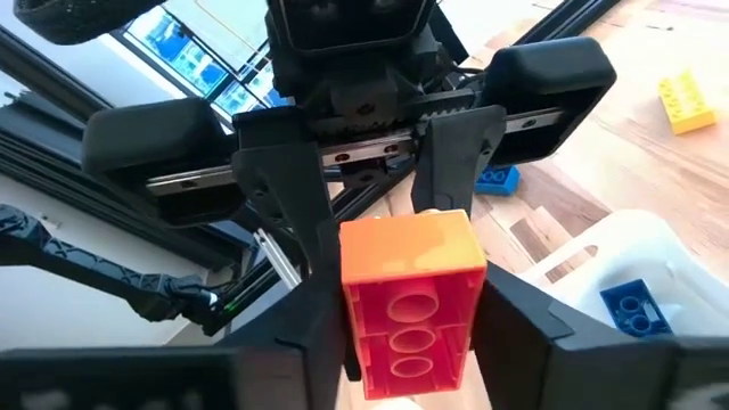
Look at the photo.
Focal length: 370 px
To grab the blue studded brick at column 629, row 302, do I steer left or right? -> right
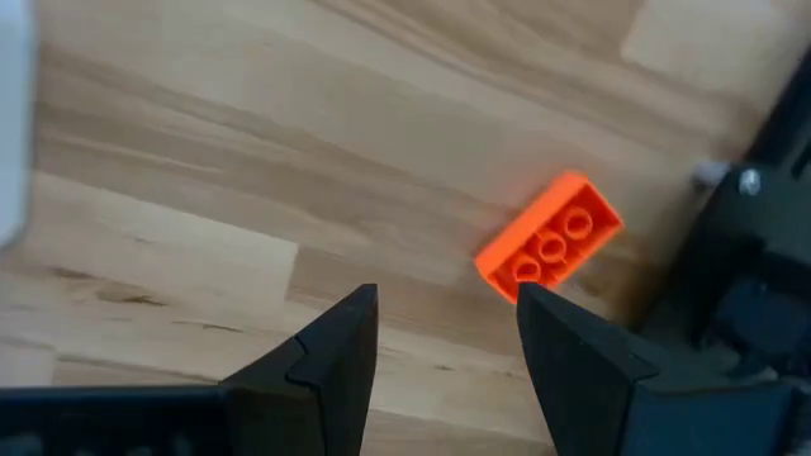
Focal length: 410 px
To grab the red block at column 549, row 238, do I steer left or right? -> right
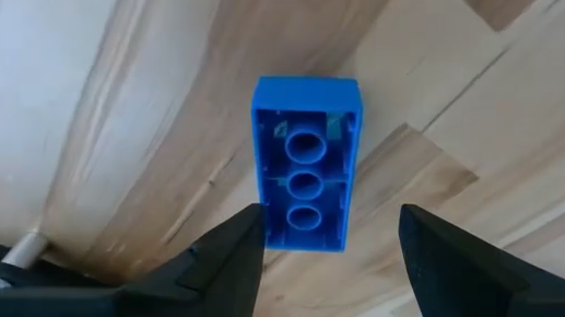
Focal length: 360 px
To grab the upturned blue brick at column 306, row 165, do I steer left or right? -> left
